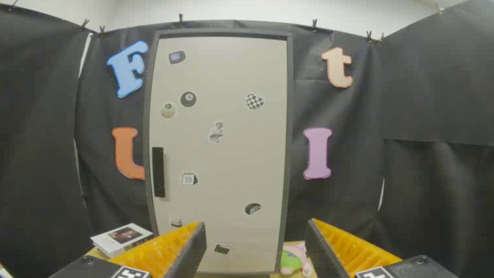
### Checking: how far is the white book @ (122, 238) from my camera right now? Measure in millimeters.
737

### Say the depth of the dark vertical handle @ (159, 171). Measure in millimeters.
525

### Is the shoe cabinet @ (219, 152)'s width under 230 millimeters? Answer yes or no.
no

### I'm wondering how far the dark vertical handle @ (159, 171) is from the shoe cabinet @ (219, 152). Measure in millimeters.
173

